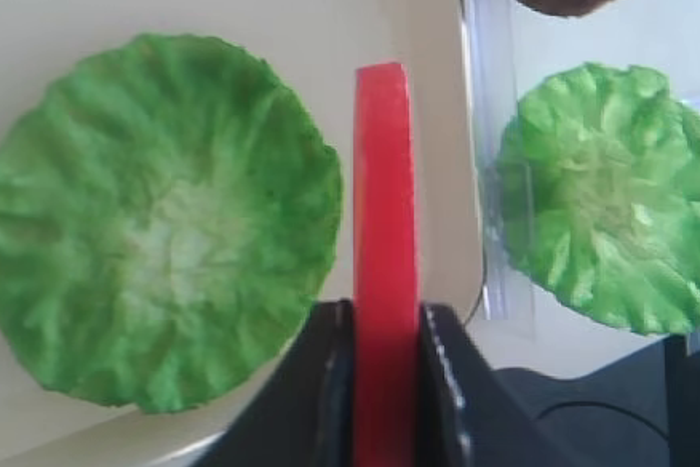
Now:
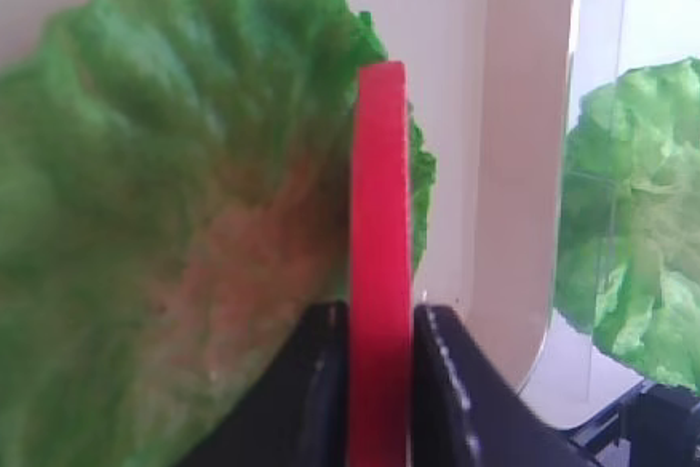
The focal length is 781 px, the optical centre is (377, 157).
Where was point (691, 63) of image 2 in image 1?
[586, 66]
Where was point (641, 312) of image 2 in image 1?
[586, 269]
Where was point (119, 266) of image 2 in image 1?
[107, 221]
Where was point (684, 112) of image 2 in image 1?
[587, 104]
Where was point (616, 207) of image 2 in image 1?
[554, 185]
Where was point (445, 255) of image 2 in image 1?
hidden
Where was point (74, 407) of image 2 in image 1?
[88, 302]
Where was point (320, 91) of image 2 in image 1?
[238, 111]
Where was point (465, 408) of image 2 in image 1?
on the gripper
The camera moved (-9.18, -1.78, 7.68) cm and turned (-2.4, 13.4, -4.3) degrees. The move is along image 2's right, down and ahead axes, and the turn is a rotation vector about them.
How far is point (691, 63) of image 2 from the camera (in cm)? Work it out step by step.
In image 1: (586, 66)
Lens distortion: small
Without the rotation = (586, 66) rotated by (2.4, -13.4, 4.3) degrees = (406, 45)
Parallax in x = 406 - 691 = -285 px
Pixels from centre = 406 - 377 = 29 px
Depth = (focal length * move right - pixels from centre * move ahead) / parallax = (781 * (-9.18) - 29 * 7.68) / (-285) = (-7169.58 - 222.72) / (-285) = -7392.3 / (-285) = 25.9 cm
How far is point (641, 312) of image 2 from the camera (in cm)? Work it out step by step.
In image 1: (586, 269)
Lens distortion: small
Without the rotation = (586, 269) rotated by (2.4, -13.4, 4.3) degrees = (391, 241)
Parallax in x = 391 - 641 = -250 px
Pixels from centre = 391 - 377 = 14 px
Depth = (focal length * move right - pixels from centre * move ahead) / parallax = (781 * (-9.18) - 14 * 7.68) / (-250) = (-7169.58 - 107.52) / (-250) = -7277.1 / (-250) = 29.1 cm
